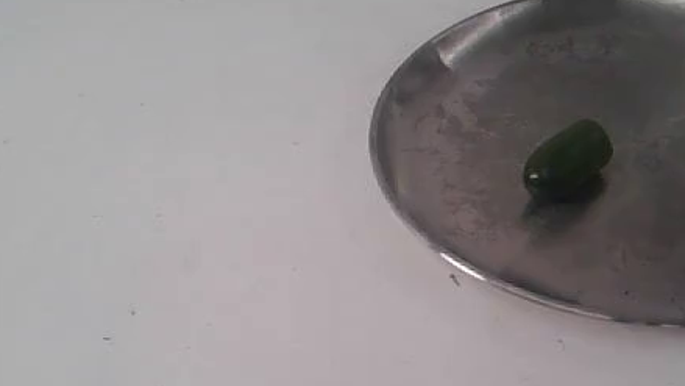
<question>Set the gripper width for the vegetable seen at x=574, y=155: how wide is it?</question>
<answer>Looks like 1.0 in.</answer>
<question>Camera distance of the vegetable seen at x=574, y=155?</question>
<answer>12.7 in.</answer>
